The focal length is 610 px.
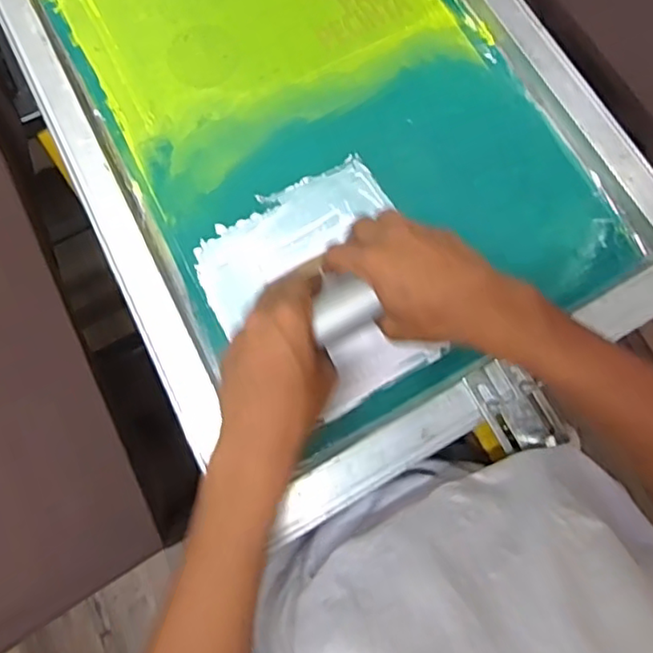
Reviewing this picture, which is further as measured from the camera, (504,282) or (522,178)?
(522,178)

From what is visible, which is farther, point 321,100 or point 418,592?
point 321,100

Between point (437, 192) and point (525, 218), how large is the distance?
0.273 ft

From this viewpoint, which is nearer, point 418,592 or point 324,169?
point 418,592

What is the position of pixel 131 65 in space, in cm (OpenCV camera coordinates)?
(-19.4, -25.9, 55.1)

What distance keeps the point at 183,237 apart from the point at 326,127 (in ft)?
0.572

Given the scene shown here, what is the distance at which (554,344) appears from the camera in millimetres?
374

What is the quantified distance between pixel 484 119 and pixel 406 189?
0.102 metres

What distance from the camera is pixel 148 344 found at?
0.507 m

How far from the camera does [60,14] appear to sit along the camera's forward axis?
55.4 centimetres

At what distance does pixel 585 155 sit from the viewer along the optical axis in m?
0.563

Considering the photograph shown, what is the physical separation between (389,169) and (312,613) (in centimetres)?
36.1

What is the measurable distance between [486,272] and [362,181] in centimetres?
20.4

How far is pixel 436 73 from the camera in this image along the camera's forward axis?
0.564 meters

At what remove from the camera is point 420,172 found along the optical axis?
0.567 m

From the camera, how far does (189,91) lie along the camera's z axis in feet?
1.816

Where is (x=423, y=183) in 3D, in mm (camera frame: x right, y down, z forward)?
(92, -140, 567)

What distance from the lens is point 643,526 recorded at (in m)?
0.460

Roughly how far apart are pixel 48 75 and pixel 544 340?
480mm

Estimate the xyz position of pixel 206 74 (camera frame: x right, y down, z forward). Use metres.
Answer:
(-0.120, -0.251, 0.557)

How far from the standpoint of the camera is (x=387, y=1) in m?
0.574
